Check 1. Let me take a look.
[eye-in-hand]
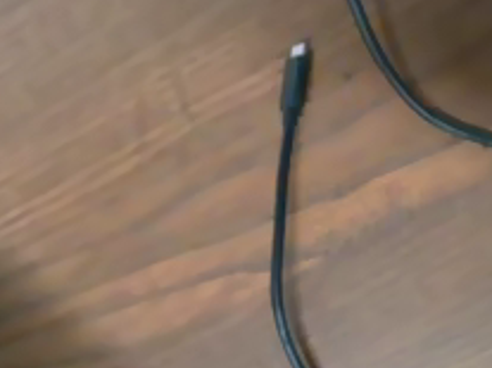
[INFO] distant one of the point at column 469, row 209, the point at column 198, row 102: the point at column 198, row 102
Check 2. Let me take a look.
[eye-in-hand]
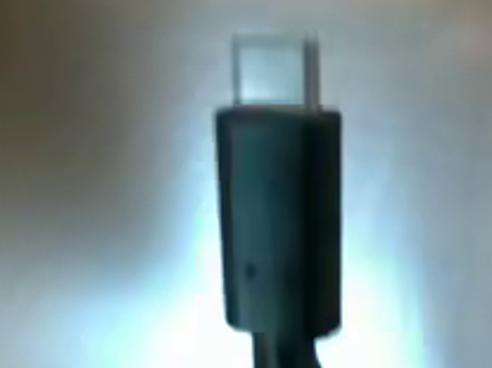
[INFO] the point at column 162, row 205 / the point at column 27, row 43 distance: 1.9 in
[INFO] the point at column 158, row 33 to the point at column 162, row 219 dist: 1.8 in
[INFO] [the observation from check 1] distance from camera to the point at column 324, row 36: 13.1 in
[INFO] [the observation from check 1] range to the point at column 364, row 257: 12.2 in
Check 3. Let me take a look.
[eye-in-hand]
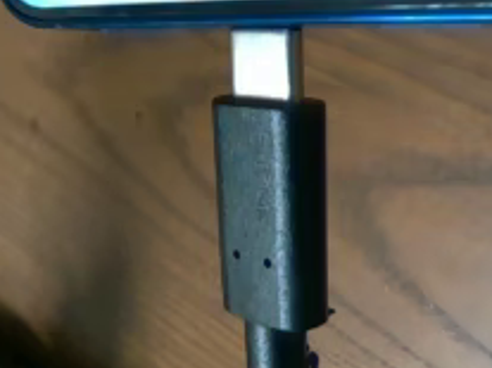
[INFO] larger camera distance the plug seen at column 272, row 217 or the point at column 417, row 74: the point at column 417, row 74
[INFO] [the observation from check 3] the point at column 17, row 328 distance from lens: 18.5 in
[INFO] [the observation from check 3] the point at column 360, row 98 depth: 11.2 in
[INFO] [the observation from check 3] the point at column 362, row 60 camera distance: 11.2 in
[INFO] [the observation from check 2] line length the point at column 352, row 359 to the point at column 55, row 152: 3.5 in
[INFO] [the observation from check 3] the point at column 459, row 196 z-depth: 10.1 in
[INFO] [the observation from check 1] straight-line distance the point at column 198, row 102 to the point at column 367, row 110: 3.1 in
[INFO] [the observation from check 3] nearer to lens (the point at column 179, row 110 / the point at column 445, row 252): the point at column 445, row 252
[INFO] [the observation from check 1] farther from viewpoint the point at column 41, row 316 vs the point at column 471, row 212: the point at column 41, row 316
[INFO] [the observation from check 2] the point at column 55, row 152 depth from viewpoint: 7.5 in
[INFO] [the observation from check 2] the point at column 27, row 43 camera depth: 7.1 in
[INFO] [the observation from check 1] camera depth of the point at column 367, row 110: 12.6 in
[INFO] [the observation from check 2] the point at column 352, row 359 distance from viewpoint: 7.6 in
